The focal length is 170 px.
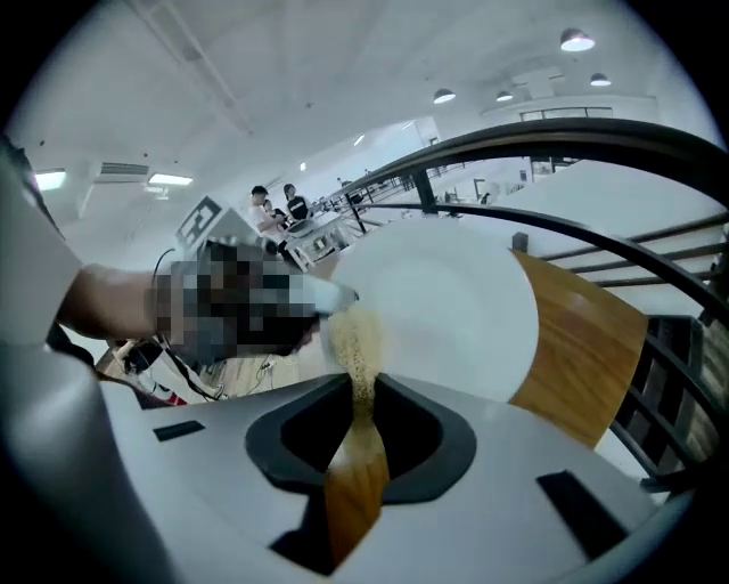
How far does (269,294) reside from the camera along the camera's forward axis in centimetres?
11.5

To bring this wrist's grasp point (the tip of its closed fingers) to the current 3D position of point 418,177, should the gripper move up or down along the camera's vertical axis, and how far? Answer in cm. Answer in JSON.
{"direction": "up", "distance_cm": 54.0}

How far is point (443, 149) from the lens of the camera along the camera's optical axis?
0.42m

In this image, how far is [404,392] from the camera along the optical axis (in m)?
0.08

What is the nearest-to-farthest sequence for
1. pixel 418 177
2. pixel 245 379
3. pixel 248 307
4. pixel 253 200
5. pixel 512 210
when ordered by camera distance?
pixel 248 307, pixel 512 210, pixel 418 177, pixel 245 379, pixel 253 200

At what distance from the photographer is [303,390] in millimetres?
80

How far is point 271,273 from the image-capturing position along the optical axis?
116 mm

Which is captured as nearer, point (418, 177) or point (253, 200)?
point (418, 177)

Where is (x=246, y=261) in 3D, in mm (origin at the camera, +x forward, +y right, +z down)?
(111, -85, -21)

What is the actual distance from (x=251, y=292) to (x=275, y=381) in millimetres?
1823

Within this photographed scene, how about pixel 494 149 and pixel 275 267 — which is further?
pixel 494 149

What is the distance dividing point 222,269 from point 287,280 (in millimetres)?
48

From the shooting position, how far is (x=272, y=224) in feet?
6.97

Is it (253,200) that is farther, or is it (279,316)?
(253,200)

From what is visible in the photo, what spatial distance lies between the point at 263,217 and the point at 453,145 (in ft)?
7.92

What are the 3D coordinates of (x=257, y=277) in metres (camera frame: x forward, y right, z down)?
(0.113, -0.076, -0.009)

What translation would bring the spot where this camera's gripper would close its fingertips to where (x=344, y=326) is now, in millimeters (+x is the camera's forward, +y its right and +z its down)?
(8, -6, -28)

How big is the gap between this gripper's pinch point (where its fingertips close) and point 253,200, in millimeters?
2737

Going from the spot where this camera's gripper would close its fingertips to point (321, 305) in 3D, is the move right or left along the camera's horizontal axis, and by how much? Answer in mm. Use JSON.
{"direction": "left", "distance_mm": 23}

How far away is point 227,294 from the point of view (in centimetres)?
10.4

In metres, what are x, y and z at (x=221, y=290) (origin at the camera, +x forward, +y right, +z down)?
(0.102, -0.100, 0.000)

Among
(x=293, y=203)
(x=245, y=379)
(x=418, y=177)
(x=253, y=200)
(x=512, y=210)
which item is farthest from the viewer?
(x=293, y=203)

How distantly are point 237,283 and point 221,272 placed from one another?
0.01 m

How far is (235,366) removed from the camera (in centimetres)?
189.1

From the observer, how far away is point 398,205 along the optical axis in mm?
940

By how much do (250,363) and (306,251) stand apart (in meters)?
1.58
